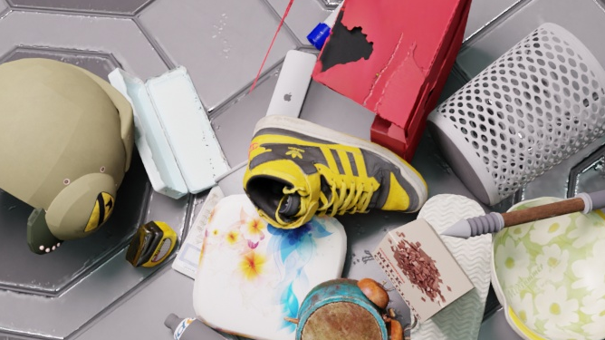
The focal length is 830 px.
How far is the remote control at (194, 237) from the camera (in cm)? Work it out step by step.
Opposite edges: (217, 185), (185, 276)
Real size parallel to the image plane ~ 13.4 cm
Size in pixels = sqrt((217 - 185)**2 + (276 - 185)**2) = 96 px
Depth = focal length * real size / size in pixels = 830 * 13.4 / 96 = 115.9 cm
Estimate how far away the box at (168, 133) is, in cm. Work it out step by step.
Opposite edges: (121, 69), (173, 198)
Real size parallel to the image plane ~ 19.5 cm
Size in pixels = sqrt((173 - 121)**2 + (198 - 69)**2) = 139 px
Depth = focal length * real size / size in pixels = 830 * 19.5 / 139 = 116.4 cm
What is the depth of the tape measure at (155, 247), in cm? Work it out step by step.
Opposite edges: (126, 248), (177, 248)
Real size parallel to the image plane ~ 7.0 cm
Size in pixels = 177 - 126 = 51 px
Depth = focal length * real size / size in pixels = 830 * 7.0 / 51 = 113.9 cm
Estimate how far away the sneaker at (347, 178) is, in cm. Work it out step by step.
Opposite edges: (248, 149), (422, 206)
Real size parallel to the image plane ~ 22.8 cm
Size in pixels = sqrt((422 - 248)**2 + (206 - 149)**2) = 183 px
Depth = focal length * real size / size in pixels = 830 * 22.8 / 183 = 103.4 cm
